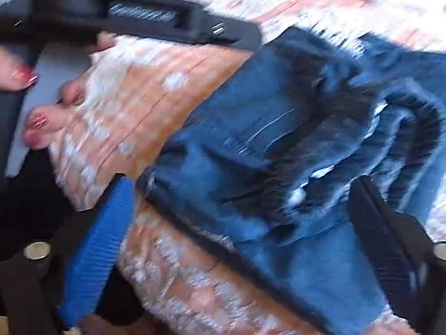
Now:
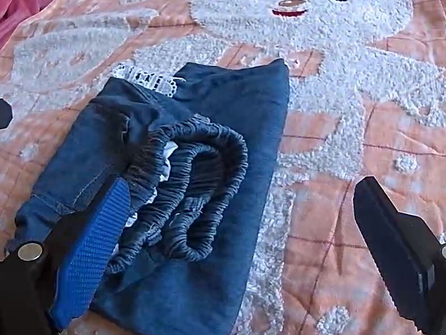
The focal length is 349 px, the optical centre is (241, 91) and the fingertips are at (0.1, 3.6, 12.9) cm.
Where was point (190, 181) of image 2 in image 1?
[391, 144]
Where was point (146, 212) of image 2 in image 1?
[343, 166]
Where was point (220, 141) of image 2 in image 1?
[423, 111]
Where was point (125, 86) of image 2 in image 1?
[311, 37]
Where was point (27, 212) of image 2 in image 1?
[190, 140]
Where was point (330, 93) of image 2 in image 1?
out of view
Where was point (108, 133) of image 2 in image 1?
[291, 79]
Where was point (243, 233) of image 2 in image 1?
[421, 208]
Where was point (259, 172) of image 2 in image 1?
[444, 152]
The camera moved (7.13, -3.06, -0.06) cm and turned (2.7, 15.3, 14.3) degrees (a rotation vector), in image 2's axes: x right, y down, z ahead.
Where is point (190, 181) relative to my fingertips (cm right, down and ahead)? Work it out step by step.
Match in image 1: (391, 144)
Lens distortion: too large to triangulate
Depth by eye ~ 21.4 cm
Right of the camera ~ -3.2 cm
Down from the camera ~ 5.7 cm
From the fingertips = (right, down, depth) - fingertips = (-3.2, 5.7, 21.4) - (0.1, 3.6, 12.9) = (-3.3, 2.1, 8.5) cm
Between the fingers? no
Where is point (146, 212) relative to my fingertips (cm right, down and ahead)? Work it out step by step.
Match in image 1: (343, 166)
Lens distortion: too large to triangulate
Depth by eye ~ 18.7 cm
Right of the camera ~ -5.4 cm
Down from the camera ~ 6.9 cm
From the fingertips = (right, down, depth) - fingertips = (-5.4, 6.9, 18.7) - (0.1, 3.6, 12.9) = (-5.5, 3.3, 5.8) cm
Between the fingers? no
